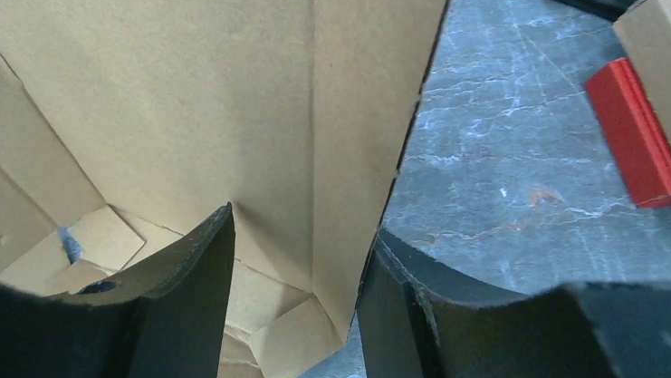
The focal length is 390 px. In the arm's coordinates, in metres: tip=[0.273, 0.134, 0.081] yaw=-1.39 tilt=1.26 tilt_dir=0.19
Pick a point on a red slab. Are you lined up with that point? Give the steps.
Red slab: at (641, 150)
Going straight down, the gripper lands at: (295, 247)
Error right in the picture ≈ 0.188 m
Error up in the picture ≈ 0.048 m
Picture right, in the arm's axes = (cos(yaw), sin(yaw)) = (cos(-1.39), sin(-1.39)) = (0.180, -0.984)
Picture up, in the arm's axes = (-sin(yaw), cos(yaw)) = (0.984, 0.180)
Move = error right · picture right + error up · picture up = 0.188 · (0.180, -0.984) + 0.048 · (0.984, 0.180) = (0.081, -0.176) m
Goal = tip + move = (0.273, 0.134) + (0.081, -0.176) = (0.354, -0.042) m
Distance to move = √(0.081² + (-0.176)²) = 0.194 m
Lined up (within 0.02 m)? 0.194 ≥ 0.02, so no
